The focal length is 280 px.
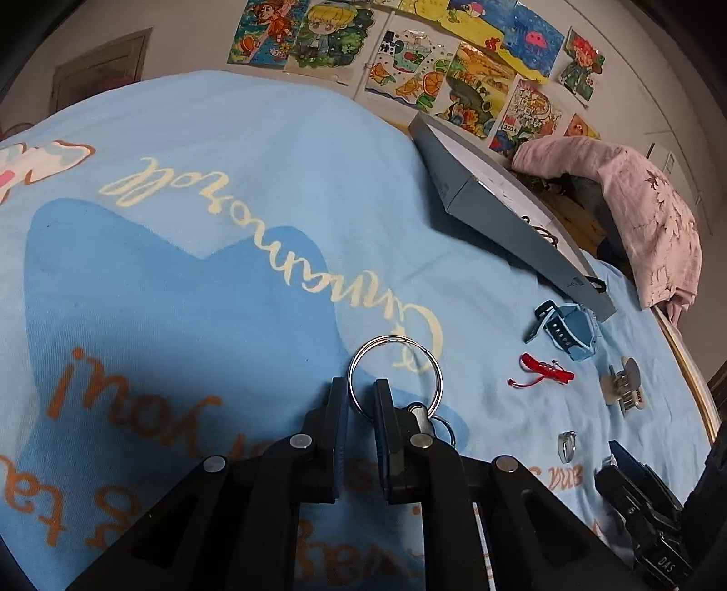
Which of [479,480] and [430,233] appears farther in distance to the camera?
[430,233]

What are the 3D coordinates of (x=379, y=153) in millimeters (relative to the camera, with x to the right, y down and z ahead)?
(17, -140, 212)

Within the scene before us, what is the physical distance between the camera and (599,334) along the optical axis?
206 mm

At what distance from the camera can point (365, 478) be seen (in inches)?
3.63

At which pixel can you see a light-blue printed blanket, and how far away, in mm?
(205,273), 85 mm

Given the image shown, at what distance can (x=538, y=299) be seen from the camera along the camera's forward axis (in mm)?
235

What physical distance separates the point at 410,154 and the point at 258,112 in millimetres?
152

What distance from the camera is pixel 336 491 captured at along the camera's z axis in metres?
0.063

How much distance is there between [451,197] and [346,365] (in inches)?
6.05

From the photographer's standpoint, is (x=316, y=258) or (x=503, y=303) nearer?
(x=316, y=258)

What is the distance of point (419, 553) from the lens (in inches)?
3.04

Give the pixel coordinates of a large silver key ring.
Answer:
[394,374]

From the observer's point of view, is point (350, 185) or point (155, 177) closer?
point (155, 177)

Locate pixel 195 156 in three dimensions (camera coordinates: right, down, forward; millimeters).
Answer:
(-76, -74, 97)

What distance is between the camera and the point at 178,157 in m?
0.091

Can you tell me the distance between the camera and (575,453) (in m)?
0.121

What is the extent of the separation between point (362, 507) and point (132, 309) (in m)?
0.099

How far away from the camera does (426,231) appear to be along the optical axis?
0.678 ft

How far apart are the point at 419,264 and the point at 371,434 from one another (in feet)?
0.363
